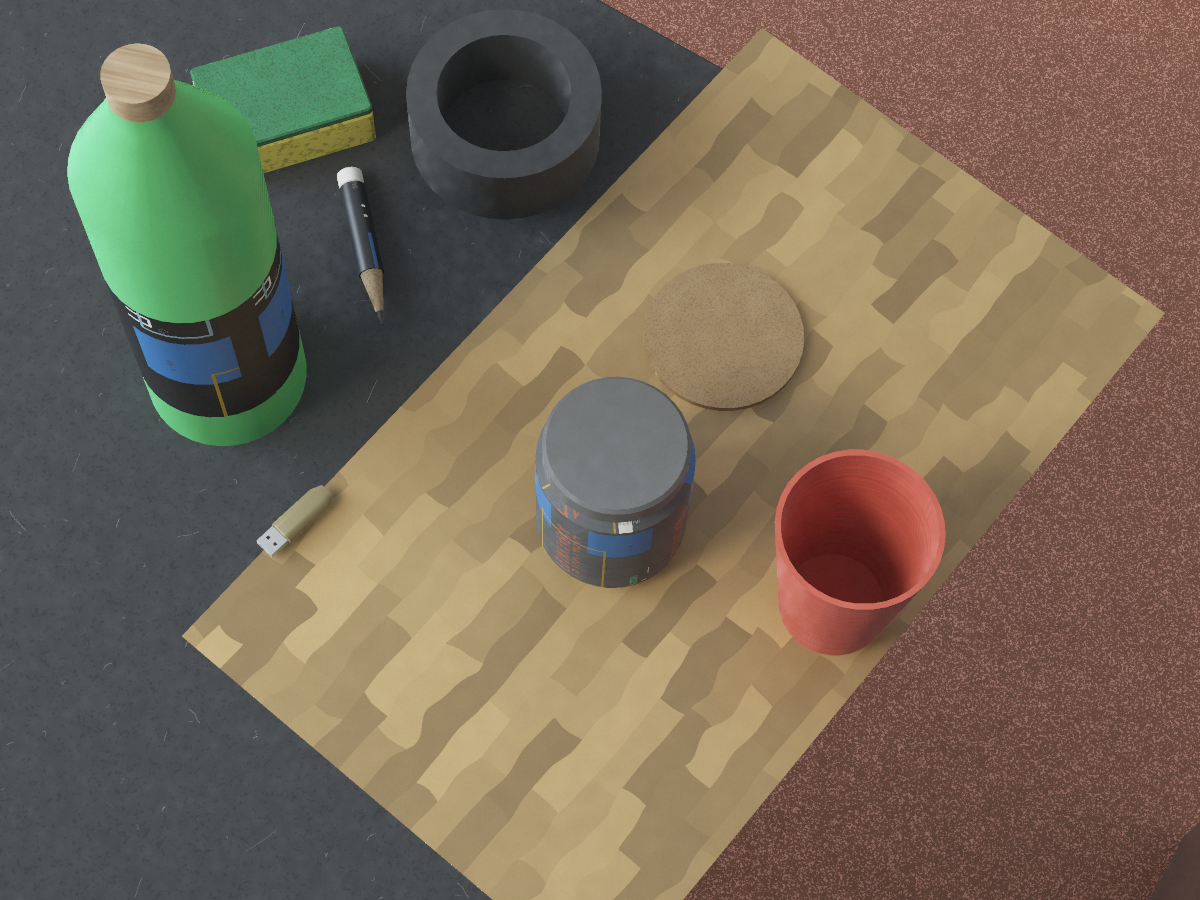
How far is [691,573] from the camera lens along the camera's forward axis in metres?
1.230

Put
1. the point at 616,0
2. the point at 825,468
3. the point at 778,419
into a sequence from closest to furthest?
the point at 825,468 → the point at 778,419 → the point at 616,0

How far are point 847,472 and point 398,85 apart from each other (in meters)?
0.384

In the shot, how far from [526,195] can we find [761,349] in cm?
15.8

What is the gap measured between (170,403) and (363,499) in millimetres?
116

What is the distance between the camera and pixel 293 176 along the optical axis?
1319 millimetres

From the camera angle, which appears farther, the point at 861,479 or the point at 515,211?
the point at 515,211

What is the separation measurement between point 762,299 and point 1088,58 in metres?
1.117

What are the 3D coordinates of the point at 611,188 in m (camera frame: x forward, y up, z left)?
(1.319, 0.151, -0.007)

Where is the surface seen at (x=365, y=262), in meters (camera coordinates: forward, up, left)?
(1.282, 0.105, 0.132)

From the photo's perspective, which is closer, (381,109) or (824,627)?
(824,627)

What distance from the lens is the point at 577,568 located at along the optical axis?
120.4cm

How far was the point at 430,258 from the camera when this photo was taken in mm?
1300

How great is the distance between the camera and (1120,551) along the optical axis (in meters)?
2.086

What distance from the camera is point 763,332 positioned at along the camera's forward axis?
1282mm

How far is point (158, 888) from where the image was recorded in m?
1.159

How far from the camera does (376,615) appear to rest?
1217 millimetres
